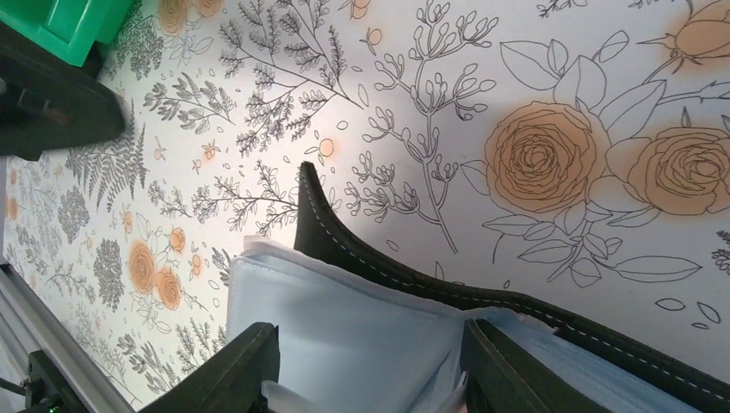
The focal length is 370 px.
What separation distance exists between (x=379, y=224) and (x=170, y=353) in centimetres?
20.4

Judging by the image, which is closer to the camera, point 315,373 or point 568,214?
point 315,373

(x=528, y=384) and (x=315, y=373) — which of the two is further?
(x=315, y=373)

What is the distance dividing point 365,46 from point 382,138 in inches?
1.72

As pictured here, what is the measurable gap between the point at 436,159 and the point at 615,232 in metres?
0.067

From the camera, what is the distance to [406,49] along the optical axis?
156 millimetres

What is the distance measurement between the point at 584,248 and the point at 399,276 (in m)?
0.072

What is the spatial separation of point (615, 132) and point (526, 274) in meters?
0.055

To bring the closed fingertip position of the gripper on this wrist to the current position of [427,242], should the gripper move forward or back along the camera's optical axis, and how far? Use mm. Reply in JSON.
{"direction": "forward", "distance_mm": 59}

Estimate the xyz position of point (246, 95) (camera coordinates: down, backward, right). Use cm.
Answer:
(-6.6, -21.3, -6.9)

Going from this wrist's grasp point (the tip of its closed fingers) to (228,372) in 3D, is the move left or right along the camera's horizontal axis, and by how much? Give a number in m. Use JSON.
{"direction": "left", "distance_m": 0.027}

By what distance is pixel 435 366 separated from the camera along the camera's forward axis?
88 millimetres

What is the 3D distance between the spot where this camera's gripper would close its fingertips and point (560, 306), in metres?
0.073

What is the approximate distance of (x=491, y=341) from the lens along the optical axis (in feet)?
0.258

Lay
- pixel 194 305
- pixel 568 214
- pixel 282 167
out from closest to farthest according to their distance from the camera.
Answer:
pixel 568 214 < pixel 282 167 < pixel 194 305

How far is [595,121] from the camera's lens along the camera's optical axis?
0.120m

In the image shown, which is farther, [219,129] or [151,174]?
[151,174]

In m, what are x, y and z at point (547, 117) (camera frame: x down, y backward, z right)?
(-0.032, -0.127, 0.063)

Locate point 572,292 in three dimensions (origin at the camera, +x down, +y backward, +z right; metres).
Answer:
(0.028, -0.125, 0.070)

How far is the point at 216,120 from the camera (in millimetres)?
229

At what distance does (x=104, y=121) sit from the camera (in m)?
0.108

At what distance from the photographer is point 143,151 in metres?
0.279

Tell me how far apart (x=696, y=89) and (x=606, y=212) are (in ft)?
0.138

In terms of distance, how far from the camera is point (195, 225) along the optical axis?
0.244 m

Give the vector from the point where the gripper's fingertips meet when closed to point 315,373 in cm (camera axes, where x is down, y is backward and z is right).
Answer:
(1.1, -0.5, -1.6)

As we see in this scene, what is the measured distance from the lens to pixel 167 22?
25.6cm

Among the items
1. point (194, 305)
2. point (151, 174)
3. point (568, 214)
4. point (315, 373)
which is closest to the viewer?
point (315, 373)
